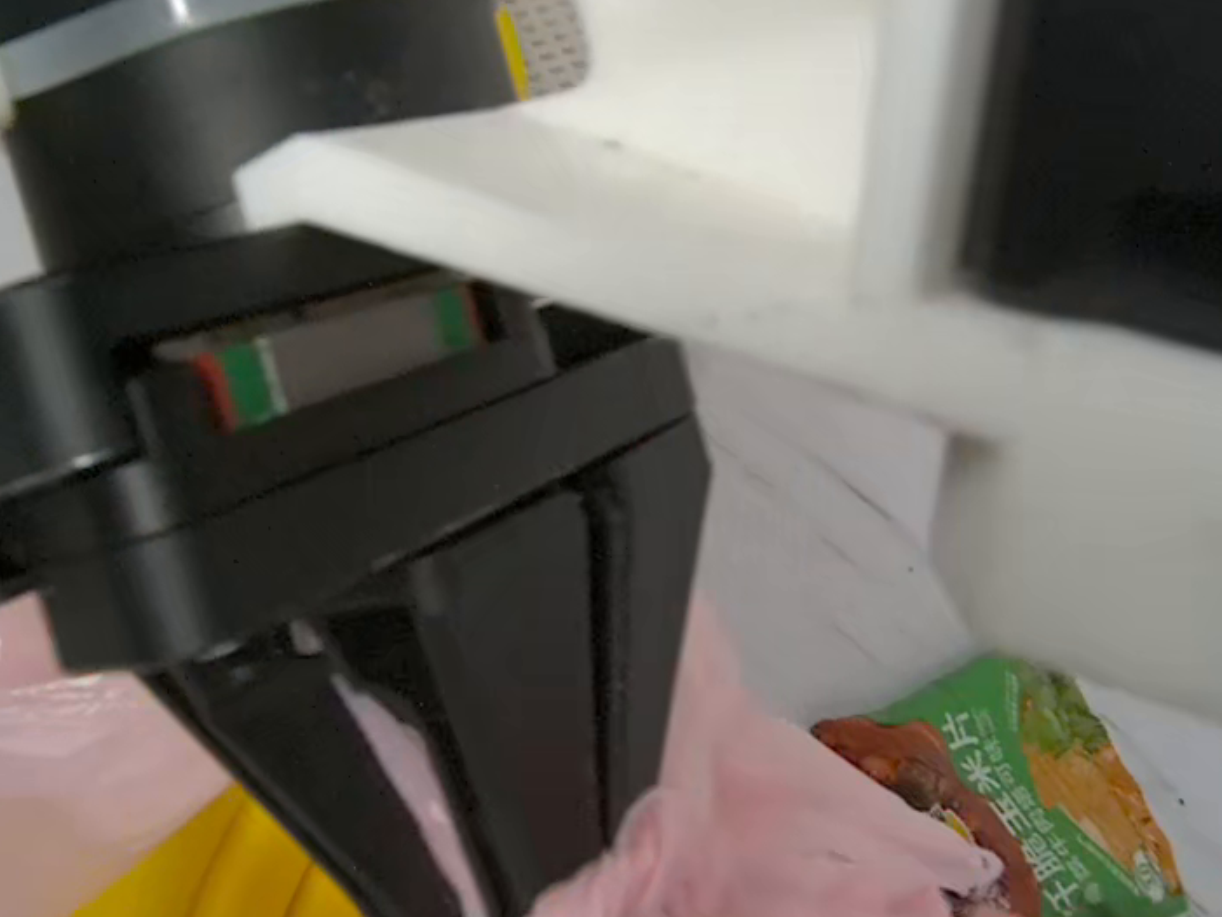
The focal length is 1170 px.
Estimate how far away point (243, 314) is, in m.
0.092
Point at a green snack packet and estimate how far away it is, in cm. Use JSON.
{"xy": [989, 747], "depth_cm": 51.3}
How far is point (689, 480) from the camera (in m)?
0.135
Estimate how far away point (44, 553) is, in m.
0.089
